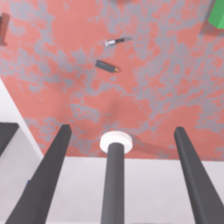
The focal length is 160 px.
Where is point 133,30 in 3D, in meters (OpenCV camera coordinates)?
(0.035, -0.131, 0.249)

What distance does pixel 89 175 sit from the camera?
2.085 metres

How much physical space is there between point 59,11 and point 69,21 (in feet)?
0.056

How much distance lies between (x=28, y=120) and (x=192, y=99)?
39.9 cm

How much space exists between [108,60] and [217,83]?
0.736ft

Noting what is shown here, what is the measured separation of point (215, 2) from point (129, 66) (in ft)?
0.516

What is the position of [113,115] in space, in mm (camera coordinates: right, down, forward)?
(6, 8, 385)

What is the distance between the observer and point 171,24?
0.239 meters

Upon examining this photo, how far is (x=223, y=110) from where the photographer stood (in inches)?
13.84

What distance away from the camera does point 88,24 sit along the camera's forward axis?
25.0 centimetres

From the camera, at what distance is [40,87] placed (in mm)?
341

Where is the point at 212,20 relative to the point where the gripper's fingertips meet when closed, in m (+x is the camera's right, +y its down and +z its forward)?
(0.138, -0.148, 0.089)

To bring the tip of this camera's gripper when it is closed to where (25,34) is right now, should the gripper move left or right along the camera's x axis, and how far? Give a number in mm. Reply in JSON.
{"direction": "left", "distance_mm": 148}

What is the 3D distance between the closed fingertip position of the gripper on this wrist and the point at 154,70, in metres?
0.204

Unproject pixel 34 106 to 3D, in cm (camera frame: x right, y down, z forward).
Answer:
(-18.0, -1.2, 38.2)

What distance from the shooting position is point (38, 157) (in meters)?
1.819

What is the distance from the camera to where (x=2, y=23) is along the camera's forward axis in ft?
0.855

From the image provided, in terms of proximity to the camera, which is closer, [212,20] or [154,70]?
[212,20]

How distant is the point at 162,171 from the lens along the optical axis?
1.914 meters

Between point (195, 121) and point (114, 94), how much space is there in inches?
8.64

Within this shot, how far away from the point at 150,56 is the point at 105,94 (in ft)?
0.400

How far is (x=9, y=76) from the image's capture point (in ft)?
1.077
